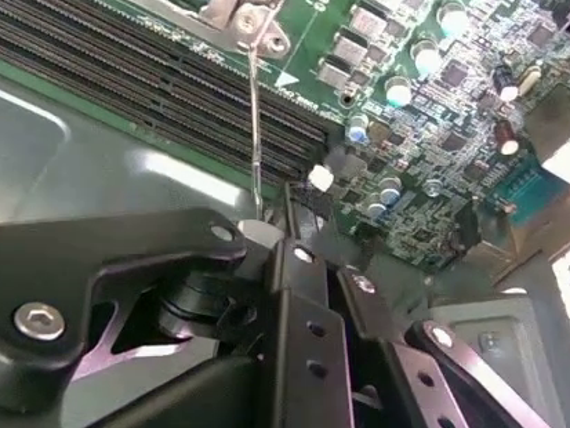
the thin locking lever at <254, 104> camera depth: 20 cm
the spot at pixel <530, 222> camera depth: 21 cm
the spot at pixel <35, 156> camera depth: 20 cm
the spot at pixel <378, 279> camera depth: 24 cm
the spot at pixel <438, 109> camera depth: 20 cm
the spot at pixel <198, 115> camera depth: 21 cm
